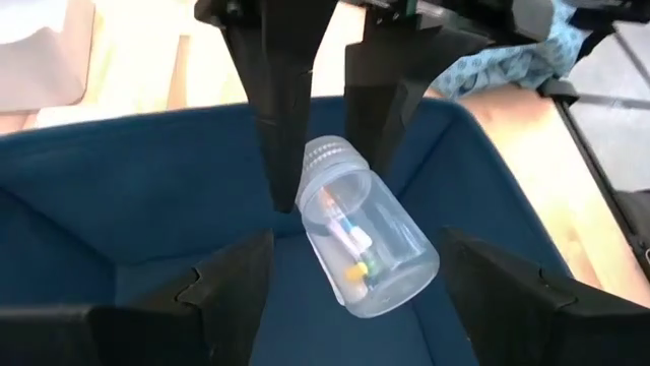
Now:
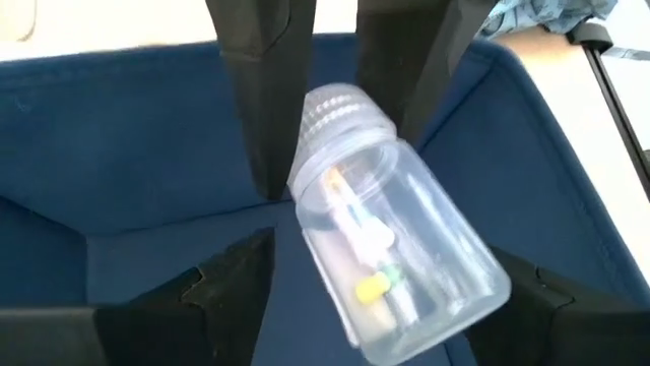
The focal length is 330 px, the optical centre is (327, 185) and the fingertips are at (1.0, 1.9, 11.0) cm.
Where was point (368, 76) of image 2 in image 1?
[351, 131]
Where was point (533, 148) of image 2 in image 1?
[489, 184]
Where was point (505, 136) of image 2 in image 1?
[467, 175]
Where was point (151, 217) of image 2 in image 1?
[173, 245]
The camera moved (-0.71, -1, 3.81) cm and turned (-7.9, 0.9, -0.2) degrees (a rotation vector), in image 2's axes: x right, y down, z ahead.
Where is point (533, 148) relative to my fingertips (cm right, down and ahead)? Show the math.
In image 1: (489, 184)
Lens distortion: small
Without the rotation = (489, 184) rotated by (7.9, -0.9, 0.2) degrees = (484, 139)
Shift in x = 484 - 533 = -49 px
Pixels from centre = 484 - 327 = 157 px
Depth = (focal length * move right - pixels from centre * move ahead) / shift = (330 * (-0.71) - 157 * 3.81) / (-49) = (-234.3 - 598.17) / (-49) = -832.47 / (-49) = 17.0 cm
Right of the camera = (x - centre x) * depth / focal length = (533 - 327) * 17.0 / 330 = 10.6 cm
Down from the camera = (y - centre y) * depth / focal length = (148 - 185) * 17.0 / 330 = -1.9 cm
Offset = (right, down, depth) - fingertips = (10.6, -1.9, 17.0) - (1.0, 1.9, 11.0) = (9.6, -3.8, 6.0) cm
If I closed now, would that point be between the fingertips? no
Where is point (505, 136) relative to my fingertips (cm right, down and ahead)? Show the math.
In image 1: (467, 175)
Lens distortion: small
Without the rotation = (467, 175) rotated by (7.9, -0.9, 0.2) degrees = (463, 130)
Shift in x = 463 - 505 = -42 px
Pixels from centre = 463 - 327 = 136 px
Depth = (focal length * move right - pixels from centre * move ahead) / shift = (330 * (-0.71) - 136 * 3.81) / (-42) = (-234.3 - 518.16) / (-42) = -752.46 / (-42) = 17.9 cm
Right of the camera = (x - centre x) * depth / focal length = (505 - 327) * 17.9 / 330 = 9.7 cm
Down from the camera = (y - centre y) * depth / focal length = (136 - 185) * 17.9 / 330 = -2.7 cm
Offset = (right, down, depth) - fingertips = (9.7, -2.7, 17.9) - (1.0, 1.9, 11.0) = (8.7, -4.6, 6.9) cm
If I closed now, would that point be between the fingertips? no
